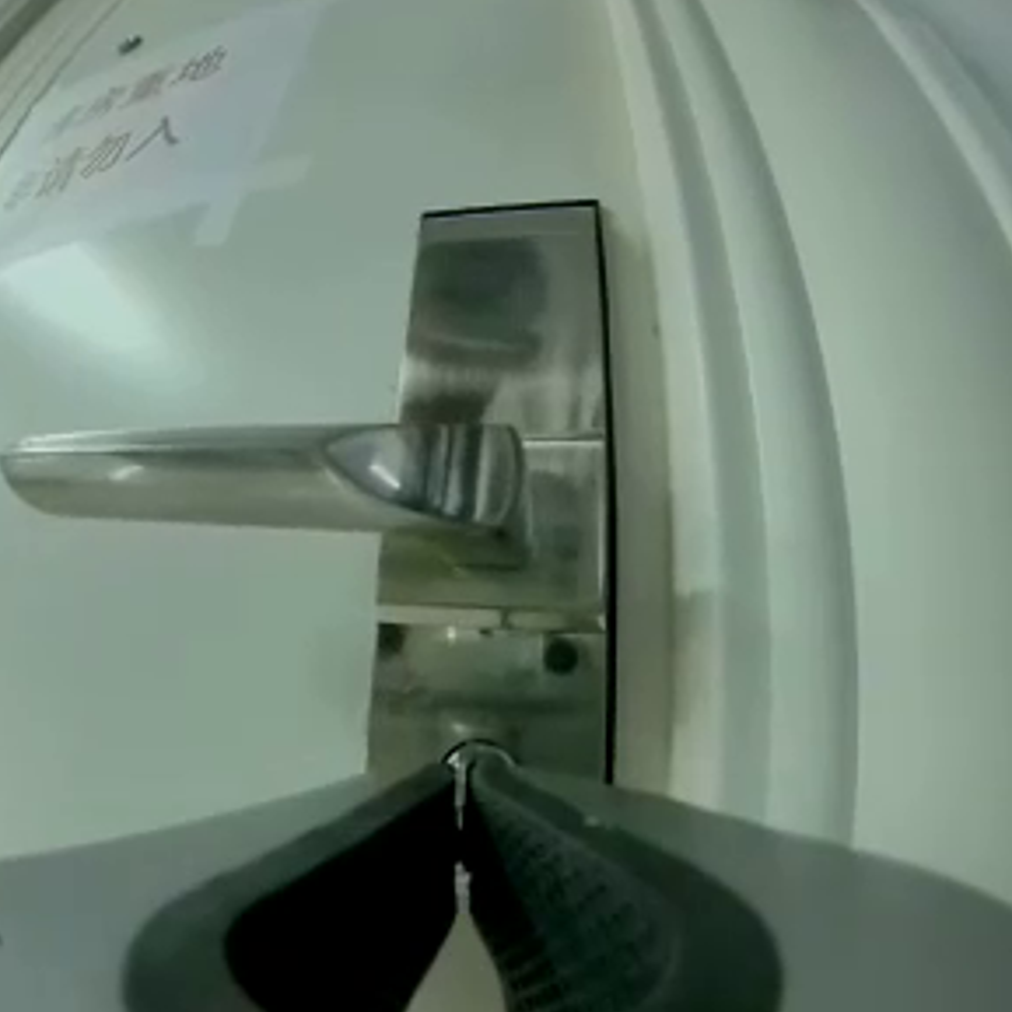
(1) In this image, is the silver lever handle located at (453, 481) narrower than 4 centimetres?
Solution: Yes.
